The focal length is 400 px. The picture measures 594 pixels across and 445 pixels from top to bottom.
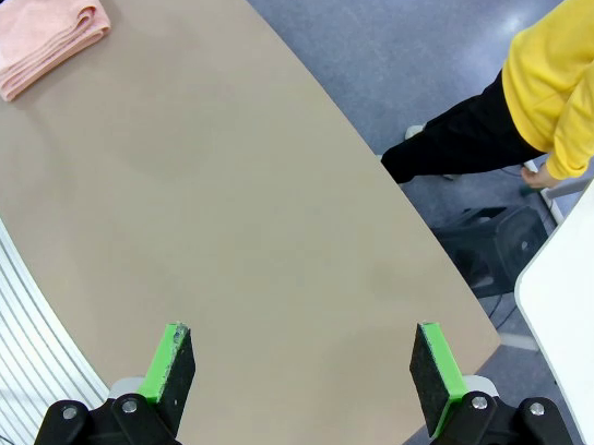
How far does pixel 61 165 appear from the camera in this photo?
1.914ft

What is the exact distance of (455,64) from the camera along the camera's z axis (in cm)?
180.5

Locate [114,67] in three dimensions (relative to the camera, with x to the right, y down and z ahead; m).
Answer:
(-0.326, -0.281, 0.621)

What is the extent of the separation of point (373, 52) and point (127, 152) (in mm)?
1449

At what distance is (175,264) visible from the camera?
0.60 meters

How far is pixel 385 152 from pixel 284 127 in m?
1.08

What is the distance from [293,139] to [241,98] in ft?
0.37

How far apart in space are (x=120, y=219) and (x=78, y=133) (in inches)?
6.90

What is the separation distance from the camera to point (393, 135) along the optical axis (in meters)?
1.67

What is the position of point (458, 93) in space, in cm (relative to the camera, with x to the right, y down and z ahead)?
(79.7, -64.1, 177.8)

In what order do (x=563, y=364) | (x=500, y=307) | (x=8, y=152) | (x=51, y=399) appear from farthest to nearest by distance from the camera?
(x=500, y=307) > (x=563, y=364) > (x=51, y=399) > (x=8, y=152)

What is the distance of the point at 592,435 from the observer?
0.71m

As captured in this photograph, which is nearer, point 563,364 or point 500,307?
point 563,364

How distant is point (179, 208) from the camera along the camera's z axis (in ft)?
2.00

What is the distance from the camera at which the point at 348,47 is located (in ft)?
5.56

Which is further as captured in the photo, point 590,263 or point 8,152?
point 590,263

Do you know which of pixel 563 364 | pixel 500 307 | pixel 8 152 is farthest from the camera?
pixel 500 307

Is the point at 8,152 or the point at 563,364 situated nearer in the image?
the point at 8,152

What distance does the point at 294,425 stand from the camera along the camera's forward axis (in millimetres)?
593

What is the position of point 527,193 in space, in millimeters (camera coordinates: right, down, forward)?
(1179, -152, 1783)

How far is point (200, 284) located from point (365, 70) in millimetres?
1422

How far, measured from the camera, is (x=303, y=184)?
2.137 feet

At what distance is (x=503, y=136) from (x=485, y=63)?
126.8 centimetres
